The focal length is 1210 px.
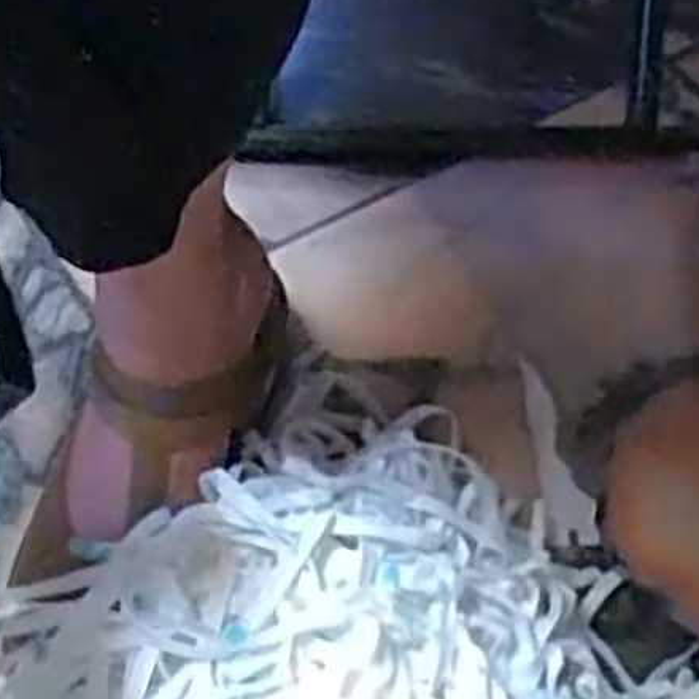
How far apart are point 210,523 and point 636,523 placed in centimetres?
22.7

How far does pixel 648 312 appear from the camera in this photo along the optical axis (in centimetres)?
68.7

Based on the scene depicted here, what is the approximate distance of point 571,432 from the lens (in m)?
0.625

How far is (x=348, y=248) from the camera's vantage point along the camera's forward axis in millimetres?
687

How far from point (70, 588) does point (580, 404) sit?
28.1 cm

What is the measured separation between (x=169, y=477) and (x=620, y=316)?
0.293m

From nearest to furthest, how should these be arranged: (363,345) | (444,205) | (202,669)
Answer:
(202,669)
(363,345)
(444,205)

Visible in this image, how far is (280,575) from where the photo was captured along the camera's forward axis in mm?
441

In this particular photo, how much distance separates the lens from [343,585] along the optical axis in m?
0.451

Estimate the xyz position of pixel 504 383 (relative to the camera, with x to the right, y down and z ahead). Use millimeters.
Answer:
(80, 18, 635)

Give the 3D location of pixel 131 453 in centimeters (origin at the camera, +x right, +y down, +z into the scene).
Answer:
(-9.3, 4.4, 51.1)

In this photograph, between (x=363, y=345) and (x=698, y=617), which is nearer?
(x=698, y=617)

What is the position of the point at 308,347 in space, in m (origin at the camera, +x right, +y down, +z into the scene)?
(-0.021, -0.001, 0.635)

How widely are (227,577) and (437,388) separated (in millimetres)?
220

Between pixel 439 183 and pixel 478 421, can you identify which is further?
pixel 439 183

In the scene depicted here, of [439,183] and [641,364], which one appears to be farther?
[439,183]

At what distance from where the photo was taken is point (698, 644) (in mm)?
563

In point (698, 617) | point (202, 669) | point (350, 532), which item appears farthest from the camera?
point (698, 617)

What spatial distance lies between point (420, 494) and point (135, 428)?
0.403ft

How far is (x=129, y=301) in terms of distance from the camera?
1.678ft

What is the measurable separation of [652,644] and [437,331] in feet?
0.635

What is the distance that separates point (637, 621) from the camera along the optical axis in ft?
1.864

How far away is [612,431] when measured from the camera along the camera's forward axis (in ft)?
2.070
